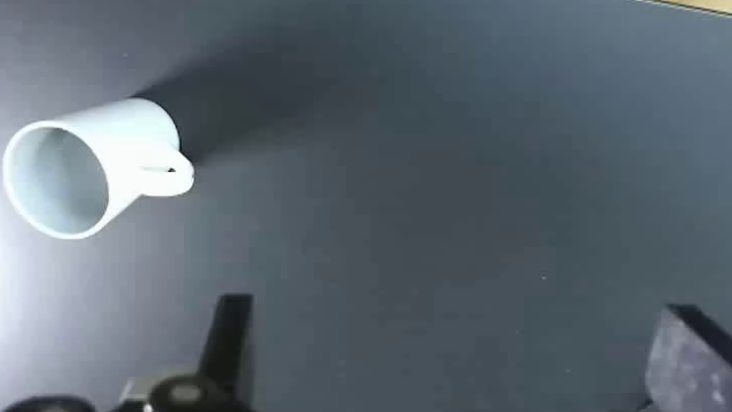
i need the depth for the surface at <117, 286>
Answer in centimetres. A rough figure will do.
67 centimetres

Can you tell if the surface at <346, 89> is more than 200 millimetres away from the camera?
Yes

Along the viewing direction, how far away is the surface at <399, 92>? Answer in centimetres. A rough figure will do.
56 centimetres

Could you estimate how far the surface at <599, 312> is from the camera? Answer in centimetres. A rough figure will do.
59 centimetres

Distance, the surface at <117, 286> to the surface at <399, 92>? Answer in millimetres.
319 millimetres

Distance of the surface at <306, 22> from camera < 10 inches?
No

